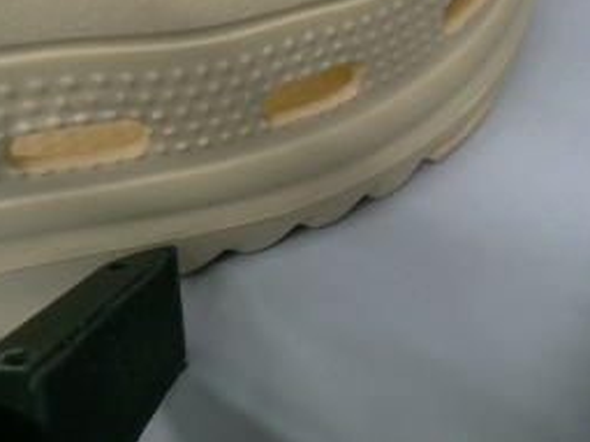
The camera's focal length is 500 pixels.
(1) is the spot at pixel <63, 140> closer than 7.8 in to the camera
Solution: Yes.
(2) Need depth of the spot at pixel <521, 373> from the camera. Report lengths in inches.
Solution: Roughly 3.8 in.
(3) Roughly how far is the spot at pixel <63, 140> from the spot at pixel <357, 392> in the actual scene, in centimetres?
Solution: Roughly 7.0 cm.
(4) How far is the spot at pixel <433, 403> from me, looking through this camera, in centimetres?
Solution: Roughly 9.7 cm.
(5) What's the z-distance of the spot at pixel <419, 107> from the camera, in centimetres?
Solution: Roughly 10.0 cm.
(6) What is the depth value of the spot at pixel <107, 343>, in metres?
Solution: Roughly 0.071 m.
